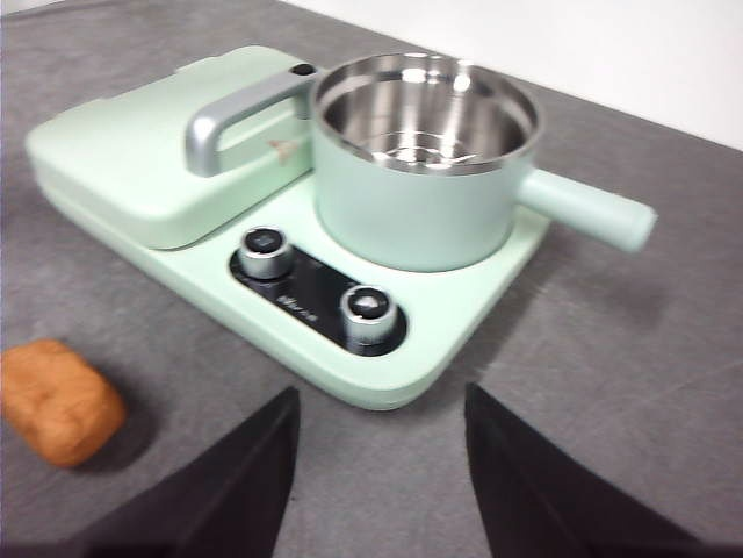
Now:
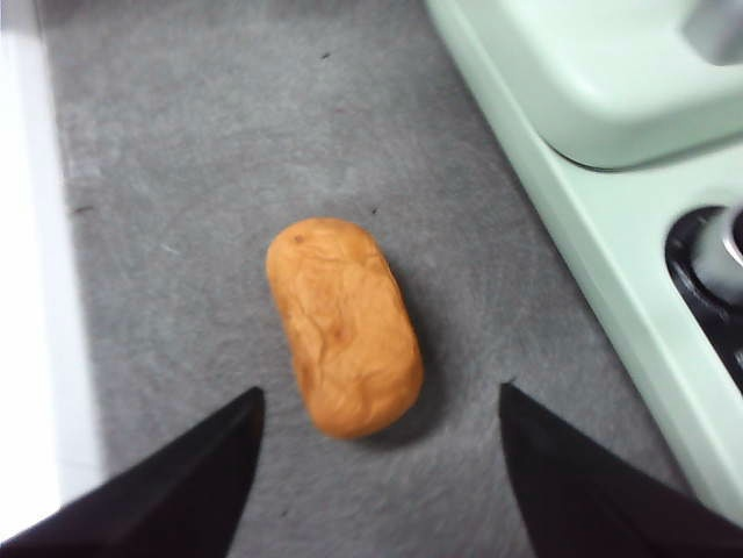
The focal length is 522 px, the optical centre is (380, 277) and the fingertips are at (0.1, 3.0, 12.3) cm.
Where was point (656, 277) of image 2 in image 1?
[230, 285]
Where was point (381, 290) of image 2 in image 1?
[66, 360]
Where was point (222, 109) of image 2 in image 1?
out of view
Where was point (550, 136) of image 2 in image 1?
[148, 242]
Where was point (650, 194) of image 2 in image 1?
[215, 250]
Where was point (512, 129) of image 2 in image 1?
[131, 252]
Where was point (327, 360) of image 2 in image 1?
[41, 409]
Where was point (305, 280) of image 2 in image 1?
[10, 376]
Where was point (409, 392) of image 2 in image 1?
[109, 408]
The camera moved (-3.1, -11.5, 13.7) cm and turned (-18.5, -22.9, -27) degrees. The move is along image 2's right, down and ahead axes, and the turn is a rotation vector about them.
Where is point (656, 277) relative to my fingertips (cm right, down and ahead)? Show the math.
Same point in image 1: (230, 285)
Lens distortion: small
Without the rotation = (230, 285) rotated by (18.5, 22.9, 27) degrees = (489, 95)
Shift in y = 95 - 277 = -182 px
Pixels from centre = 95 - 277 = -182 px
Depth = (focal length * move down - pixels from centre * move ahead) / shift = (522 * (-11.5) - (-182) * 13.7) / (-182) = (-6003 - (-2493.4)) / (-182) = -3509.6 / (-182) = 19.3 cm
Right of the camera = (x - centre x) * depth / focal length = (656 - 380) * 19.3 / 522 = 10.2 cm
Down from the camera = (y - centre y) * depth / focal length = (277 - 277) * 19.3 / 522 = 0.0 cm
Offset = (right, down, depth) - fingertips = (10.2, 0.0, 19.3) - (0.1, 3.0, 12.3) = (10.1, -3.0, 7.0) cm
Between the fingers? no
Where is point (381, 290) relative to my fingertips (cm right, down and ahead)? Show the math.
Same point in image 1: (66, 360)
Lens distortion: small
Without the rotation = (66, 360) rotated by (18.5, 22.9, 27) degrees = (329, 103)
Shift in y = 103 - 290 = -187 px
Pixels from centre = 103 - 277 = -174 px
Depth = (focal length * move down - pixels from centre * move ahead) / shift = (522 * (-11.5) - (-174) * 13.7) / (-187) = (-6003 - (-2383.8)) / (-187) = -3619.2 / (-187) = 19.4 cm
Right of the camera = (x - centre x) * depth / focal length = (381 - 380) * 19.4 / 522 = 0.0 cm
Down from the camera = (y - centre y) * depth / focal length = (290 - 277) * 19.4 / 522 = 0.5 cm
Offset = (right, down, depth) - fingertips = (0.0, 0.5, 19.4) - (0.1, 3.0, 12.3) = (-0.1, -2.5, 7.1) cm
Between the fingers? no
